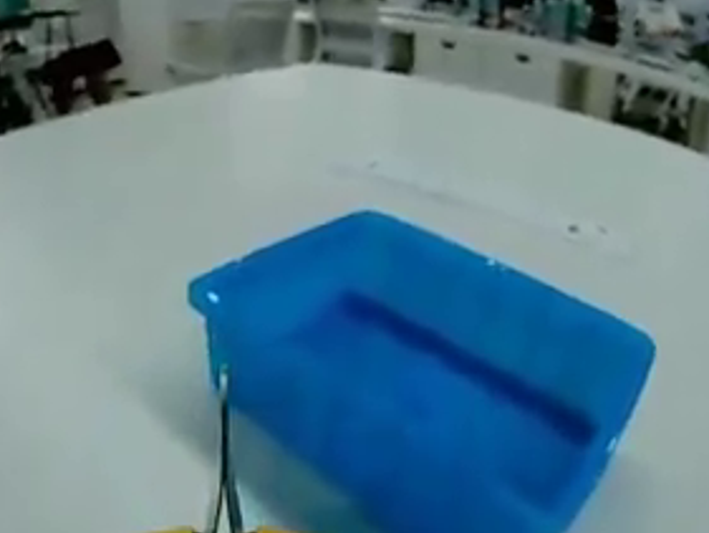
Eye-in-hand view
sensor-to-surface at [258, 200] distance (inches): 16.6
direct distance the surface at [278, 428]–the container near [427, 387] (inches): 3.0
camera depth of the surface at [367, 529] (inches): 6.9
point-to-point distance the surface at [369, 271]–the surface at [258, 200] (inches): 6.6
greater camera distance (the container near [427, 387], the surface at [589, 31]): surface at [589, 31]
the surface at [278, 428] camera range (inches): 7.9
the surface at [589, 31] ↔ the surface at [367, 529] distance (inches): 206.4
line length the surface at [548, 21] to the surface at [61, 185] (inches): 203.2
